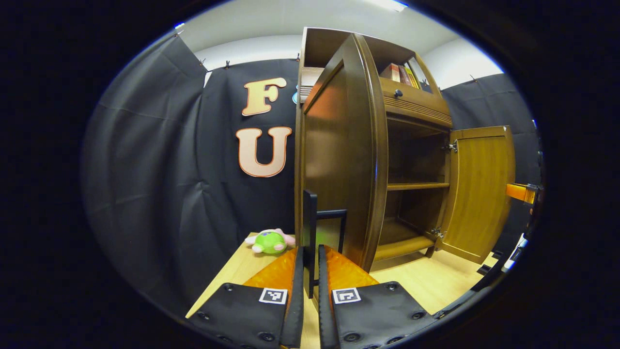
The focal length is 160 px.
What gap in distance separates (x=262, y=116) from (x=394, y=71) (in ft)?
2.541

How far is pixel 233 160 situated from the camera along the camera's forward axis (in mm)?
837

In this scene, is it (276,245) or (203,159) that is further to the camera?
(203,159)

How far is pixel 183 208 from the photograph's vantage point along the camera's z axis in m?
0.583

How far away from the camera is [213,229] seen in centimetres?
76.7

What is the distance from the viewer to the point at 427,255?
45.1 centimetres

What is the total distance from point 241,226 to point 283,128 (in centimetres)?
74.2

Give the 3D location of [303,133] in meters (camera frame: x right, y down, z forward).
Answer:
(-0.015, -0.116, 0.355)

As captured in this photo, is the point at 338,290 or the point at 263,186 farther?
the point at 263,186

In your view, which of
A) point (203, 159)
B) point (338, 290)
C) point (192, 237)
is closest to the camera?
point (338, 290)

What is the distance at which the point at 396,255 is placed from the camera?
1.394ft

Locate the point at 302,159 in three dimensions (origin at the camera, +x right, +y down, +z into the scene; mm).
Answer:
(-17, -46, 360)

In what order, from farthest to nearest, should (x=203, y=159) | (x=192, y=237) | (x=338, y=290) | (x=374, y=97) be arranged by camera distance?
(x=203, y=159) > (x=192, y=237) > (x=374, y=97) > (x=338, y=290)

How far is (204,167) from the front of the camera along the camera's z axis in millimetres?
745

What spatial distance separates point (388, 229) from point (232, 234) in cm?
93.4

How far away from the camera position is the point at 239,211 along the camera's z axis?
878 mm

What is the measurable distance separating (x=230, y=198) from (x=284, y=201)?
34.3 centimetres

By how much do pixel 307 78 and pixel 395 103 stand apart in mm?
258

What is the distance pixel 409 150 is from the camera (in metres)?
0.664

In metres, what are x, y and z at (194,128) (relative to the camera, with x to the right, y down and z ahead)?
(-0.673, -0.322, 0.684)

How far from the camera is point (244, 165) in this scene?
83.8 centimetres

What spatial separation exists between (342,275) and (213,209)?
0.936 metres
